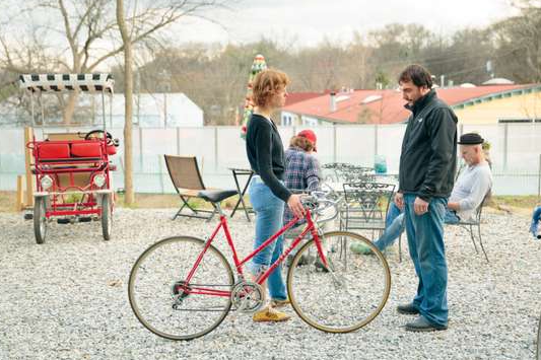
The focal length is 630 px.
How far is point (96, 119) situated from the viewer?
2928 cm

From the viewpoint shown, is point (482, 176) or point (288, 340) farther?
point (482, 176)

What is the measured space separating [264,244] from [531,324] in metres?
2.07

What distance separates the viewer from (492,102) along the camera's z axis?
985 inches

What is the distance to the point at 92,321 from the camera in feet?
15.6

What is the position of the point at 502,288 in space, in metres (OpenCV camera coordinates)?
(2.08, 0.97, 5.66)

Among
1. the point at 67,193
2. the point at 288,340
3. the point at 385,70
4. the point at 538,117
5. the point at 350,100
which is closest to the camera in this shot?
the point at 288,340

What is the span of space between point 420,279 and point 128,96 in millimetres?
10414

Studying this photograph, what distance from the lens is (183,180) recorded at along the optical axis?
10019 millimetres

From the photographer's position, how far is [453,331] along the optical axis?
4452mm

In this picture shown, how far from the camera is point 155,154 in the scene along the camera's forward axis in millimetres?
18703

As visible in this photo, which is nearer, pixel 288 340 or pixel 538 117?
pixel 288 340

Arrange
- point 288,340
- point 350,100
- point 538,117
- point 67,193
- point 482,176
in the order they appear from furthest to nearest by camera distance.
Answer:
point 350,100 > point 538,117 > point 67,193 > point 482,176 > point 288,340

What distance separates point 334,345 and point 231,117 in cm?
4188

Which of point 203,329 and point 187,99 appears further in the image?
point 187,99

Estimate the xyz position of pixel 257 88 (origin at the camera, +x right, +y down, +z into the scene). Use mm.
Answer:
(-88, -608, 4182)

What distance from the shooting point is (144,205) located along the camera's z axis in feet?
45.9

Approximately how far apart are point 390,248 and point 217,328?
317cm

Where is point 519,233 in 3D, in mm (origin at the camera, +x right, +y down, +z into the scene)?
(3375, 730, 8563)

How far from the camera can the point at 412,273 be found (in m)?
6.24

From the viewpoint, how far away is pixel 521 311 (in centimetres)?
493

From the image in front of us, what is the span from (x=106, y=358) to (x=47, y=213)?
15.6 feet

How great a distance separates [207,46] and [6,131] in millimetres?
12708
